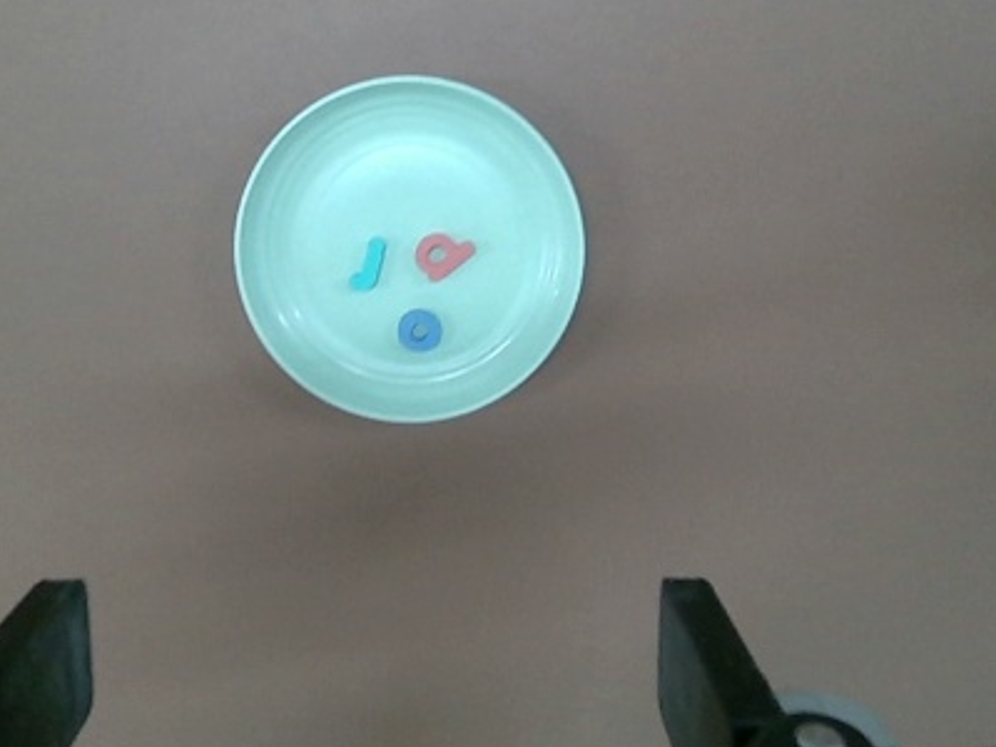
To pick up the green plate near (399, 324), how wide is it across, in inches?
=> 7.8 in.
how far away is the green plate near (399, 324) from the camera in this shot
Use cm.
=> 56.9 cm.
